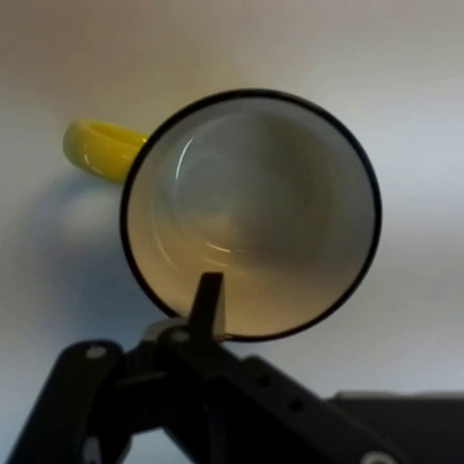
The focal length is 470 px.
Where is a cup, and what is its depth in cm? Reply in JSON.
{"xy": [250, 207], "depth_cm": 25.5}
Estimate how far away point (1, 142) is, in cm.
24.2
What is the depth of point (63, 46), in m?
0.23
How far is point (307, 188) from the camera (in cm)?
24.9
